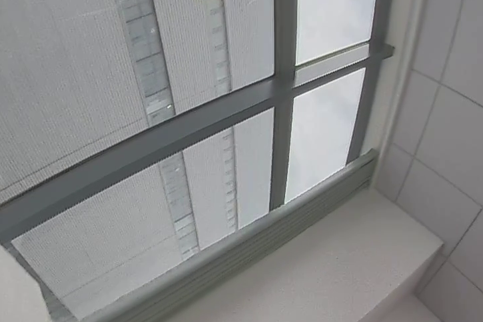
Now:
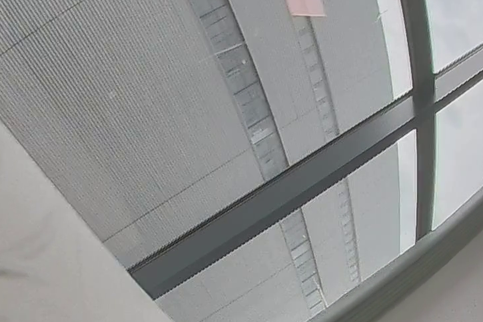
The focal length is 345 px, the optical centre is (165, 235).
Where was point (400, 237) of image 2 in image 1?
[252, 209]
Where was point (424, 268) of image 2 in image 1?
[271, 238]
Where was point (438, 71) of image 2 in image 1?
[302, 63]
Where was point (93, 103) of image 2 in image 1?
out of view
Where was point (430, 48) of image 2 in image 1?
[295, 40]
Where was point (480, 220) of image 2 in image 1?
[331, 203]
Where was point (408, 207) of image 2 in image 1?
[260, 182]
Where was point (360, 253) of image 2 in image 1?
[211, 218]
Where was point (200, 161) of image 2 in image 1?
[55, 114]
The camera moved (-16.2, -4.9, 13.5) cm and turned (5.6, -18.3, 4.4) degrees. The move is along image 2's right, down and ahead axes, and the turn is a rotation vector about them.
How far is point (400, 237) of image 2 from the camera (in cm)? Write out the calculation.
Match in image 1: (252, 209)
Lens distortion: too large to triangulate
Estimated depth ≈ 181.0 cm
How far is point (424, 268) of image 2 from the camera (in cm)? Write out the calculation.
Match in image 1: (271, 238)
Lens distortion: too large to triangulate
Estimated depth ≈ 178.5 cm
